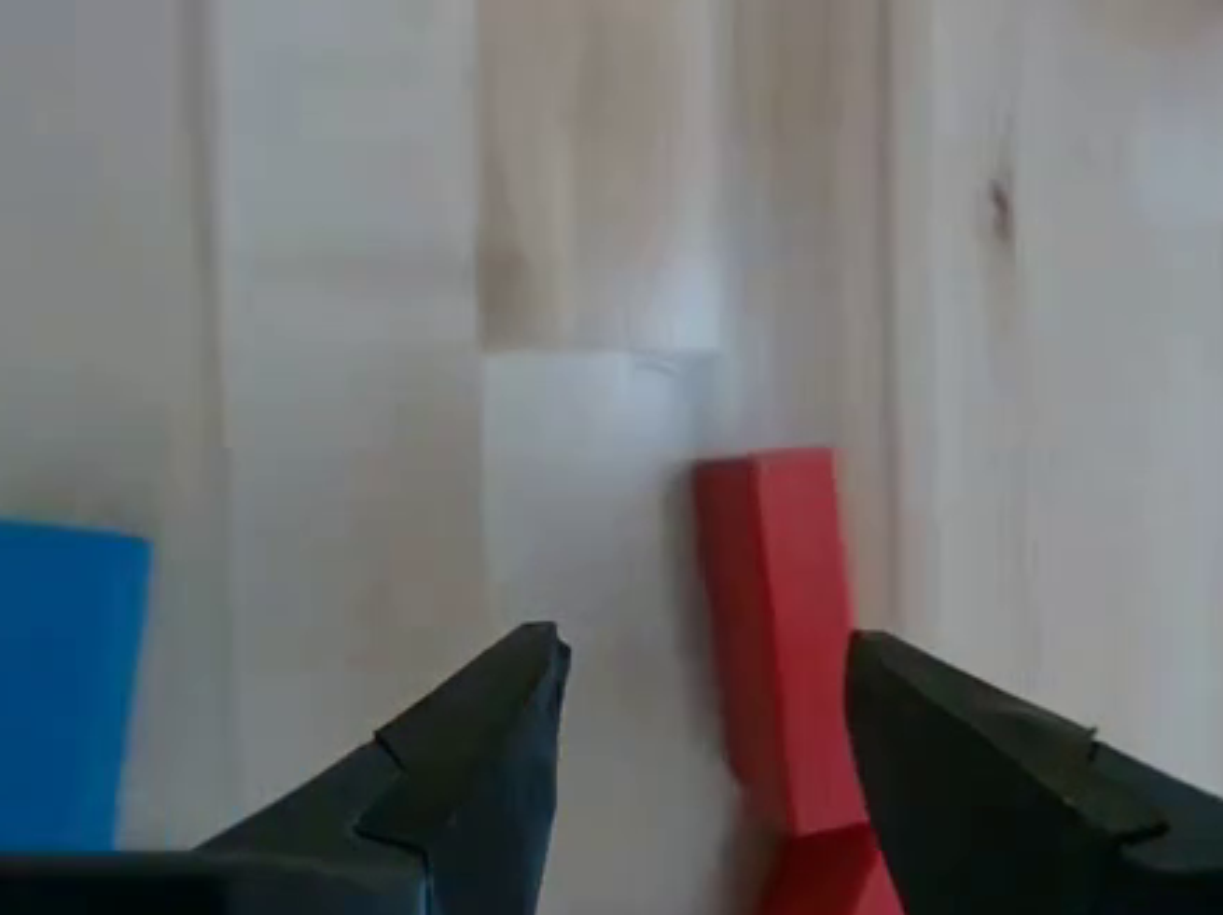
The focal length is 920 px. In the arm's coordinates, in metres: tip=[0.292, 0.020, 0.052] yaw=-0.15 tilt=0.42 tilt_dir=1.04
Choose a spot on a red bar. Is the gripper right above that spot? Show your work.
Red bar: at (773, 630)
Spot straight below the gripper: (629, 623)
Error right in the image ~ 0.018 m
Error up in the image ~ 0.001 m
Image right, in the arm's axes = (cos(yaw), sin(yaw)) = (cos(-0.15), sin(-0.15)) = (0.989, -0.149)
Image up, in the arm's axes = (-sin(yaw), cos(yaw)) = (0.149, 0.989)
Move = error right * image right + error up * image up = 0.018 * (0.989, -0.149) + 0.001 * (0.149, 0.989) = (0.018, -0.002) m
Goal = tip + move = (0.292, 0.020) + (0.018, -0.002) = (0.310, 0.018) m
Length of the move = sqrt(0.018**2 + (-0.002)**2) = 0.018 m
Lined up (within 0.02 m)? 0.018 < 0.02, so yes
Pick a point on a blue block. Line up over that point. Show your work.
Blue block: at (12, 681)
Spot straight below the gripper: (629, 623)
Error right in the image ~ -0.097 m
Error up in the image ~ -0.007 m
Image right, in the arm's axes = (cos(yaw), sin(yaw)) = (cos(-0.15), sin(-0.15)) = (0.989, -0.149)
Image up, in the arm's axes = (-sin(yaw), cos(yaw)) = (0.149, 0.989)
Move = error right * image right + error up * image up = -0.097 * (0.989, -0.149) + (-0.007) * (0.149, 0.989) = (-0.097, 0.008) m
Goal = tip + move = (0.292, 0.020) + (-0.097, 0.008) = (0.195, 0.028) m
Length of the move = sqrt((-0.097)**2 + 0.008**2) = 0.097 m
Lined up before the move (within 0.02 m)? 0.097 >= 0.02, so no
